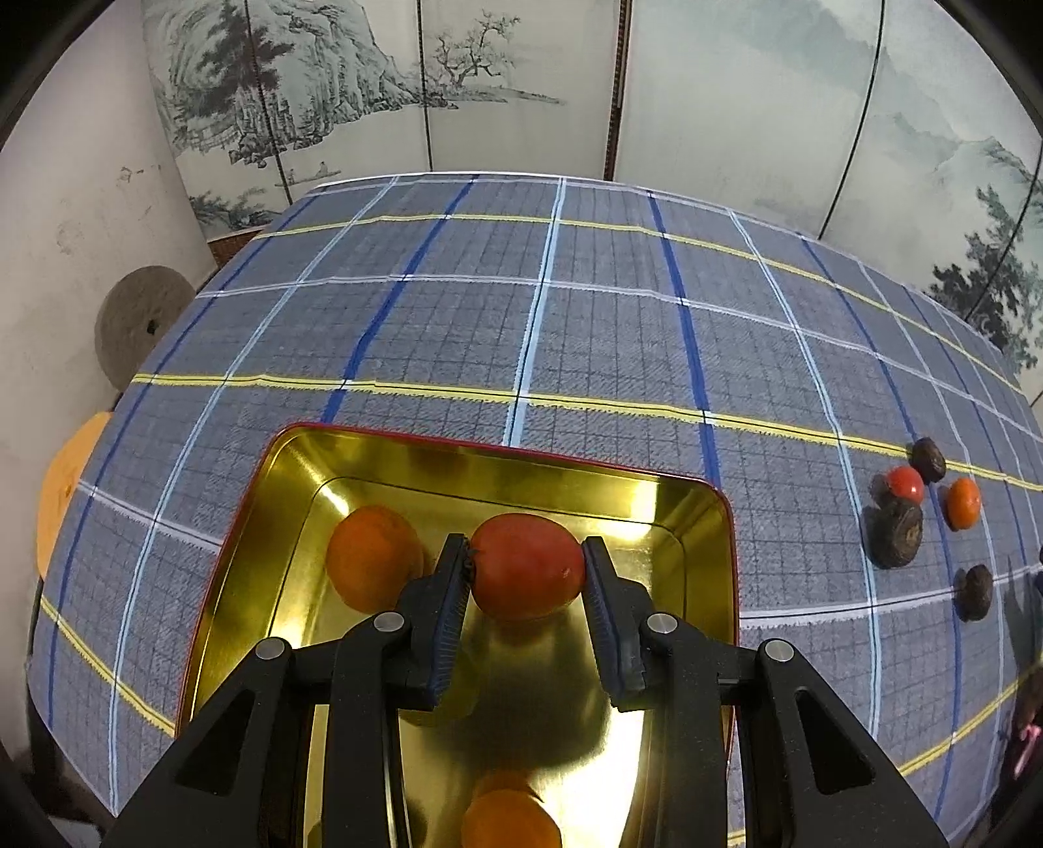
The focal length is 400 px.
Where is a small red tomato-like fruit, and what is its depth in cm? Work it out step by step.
Location: (530, 569)
Endpoints: (475, 568), (584, 564)
Apparent size = √((584 - 475)² + (568 - 564)²) = 109 px
Physical size ≈ 2.9 cm
Distance = focal length × physical size / apparent size = 400 × 2.9 / 109 = 10.6 cm
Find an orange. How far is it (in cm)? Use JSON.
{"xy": [375, 554], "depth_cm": 12.9}
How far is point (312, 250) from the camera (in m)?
0.32
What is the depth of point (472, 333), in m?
0.24
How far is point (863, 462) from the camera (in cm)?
19.5
